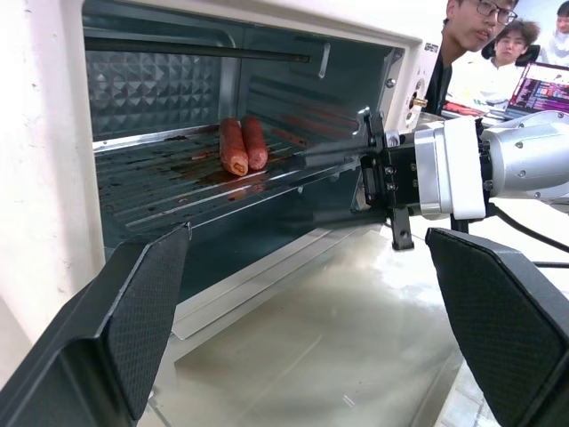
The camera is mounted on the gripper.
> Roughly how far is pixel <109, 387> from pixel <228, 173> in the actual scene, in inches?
10.7
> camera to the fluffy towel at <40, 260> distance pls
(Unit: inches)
not in frame
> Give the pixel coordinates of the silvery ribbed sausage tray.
<223, 183>
